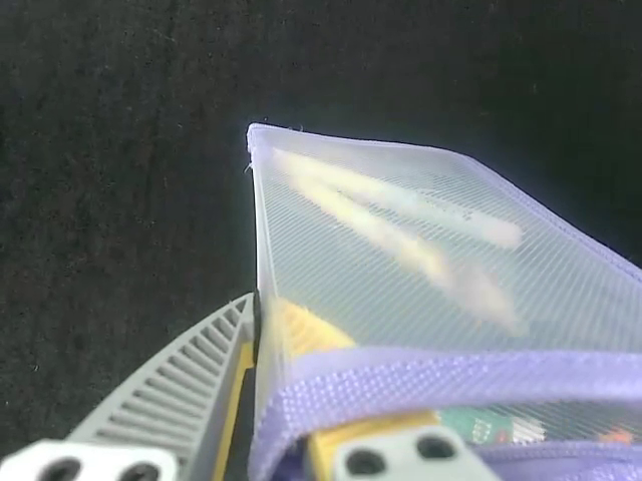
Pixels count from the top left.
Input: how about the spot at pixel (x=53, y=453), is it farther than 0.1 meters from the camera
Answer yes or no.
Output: no
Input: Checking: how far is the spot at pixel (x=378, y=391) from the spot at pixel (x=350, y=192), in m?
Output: Roughly 0.161 meters in a straight line.
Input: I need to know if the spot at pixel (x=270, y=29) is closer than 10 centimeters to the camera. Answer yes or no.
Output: no
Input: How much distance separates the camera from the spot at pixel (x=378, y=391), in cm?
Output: Somewhere near 8.4 centimeters.
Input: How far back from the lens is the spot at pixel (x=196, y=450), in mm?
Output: Estimated at 77 millimeters.
